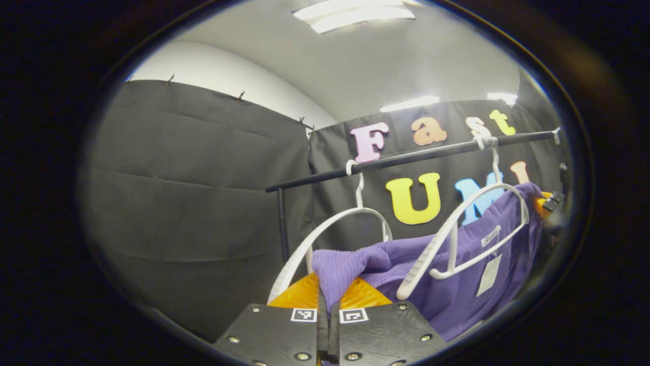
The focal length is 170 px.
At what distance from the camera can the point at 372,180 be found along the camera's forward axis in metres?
0.988

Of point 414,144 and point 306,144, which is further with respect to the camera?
point 306,144

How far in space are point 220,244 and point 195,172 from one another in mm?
418

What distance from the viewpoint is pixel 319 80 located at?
6.370 feet

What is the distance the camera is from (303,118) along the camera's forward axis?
4.829ft

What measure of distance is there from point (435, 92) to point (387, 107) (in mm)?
984

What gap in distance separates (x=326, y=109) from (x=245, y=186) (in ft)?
8.149

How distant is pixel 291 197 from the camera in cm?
104.2

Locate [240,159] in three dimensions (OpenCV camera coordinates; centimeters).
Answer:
(-49.7, -16.1, 86.1)

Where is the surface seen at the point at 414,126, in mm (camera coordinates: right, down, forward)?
(637, -457, 954)

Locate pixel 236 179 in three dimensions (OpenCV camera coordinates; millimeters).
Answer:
(-484, -26, 806)

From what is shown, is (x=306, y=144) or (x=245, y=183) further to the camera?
(x=306, y=144)

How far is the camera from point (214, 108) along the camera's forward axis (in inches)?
30.28

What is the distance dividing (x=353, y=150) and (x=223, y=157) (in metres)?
0.879

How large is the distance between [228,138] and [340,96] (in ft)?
7.102

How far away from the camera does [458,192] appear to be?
663 millimetres

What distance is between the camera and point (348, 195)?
103.1 centimetres

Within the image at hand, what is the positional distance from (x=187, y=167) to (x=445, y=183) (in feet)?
4.415

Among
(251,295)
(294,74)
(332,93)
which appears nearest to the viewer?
(251,295)

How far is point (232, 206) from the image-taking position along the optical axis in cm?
73.7

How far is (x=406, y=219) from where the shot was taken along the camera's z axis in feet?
2.626

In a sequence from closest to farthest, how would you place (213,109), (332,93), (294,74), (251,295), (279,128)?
(251,295) → (213,109) → (279,128) → (294,74) → (332,93)

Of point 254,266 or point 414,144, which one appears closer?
point 254,266
